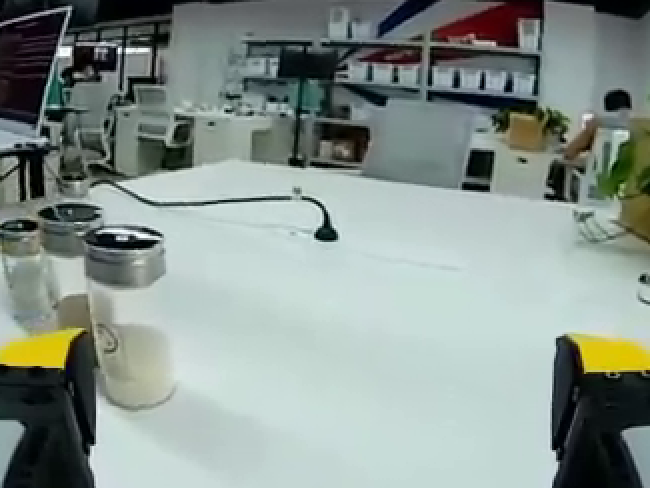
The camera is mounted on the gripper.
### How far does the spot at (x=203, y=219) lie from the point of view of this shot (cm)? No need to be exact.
72 cm.

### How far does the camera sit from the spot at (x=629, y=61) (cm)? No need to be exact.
378 cm.

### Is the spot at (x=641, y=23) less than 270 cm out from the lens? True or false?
False.

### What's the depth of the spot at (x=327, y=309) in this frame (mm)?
452 mm.

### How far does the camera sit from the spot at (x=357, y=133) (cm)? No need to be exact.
527 cm.

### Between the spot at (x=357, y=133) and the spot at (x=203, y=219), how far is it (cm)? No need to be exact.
479 cm.

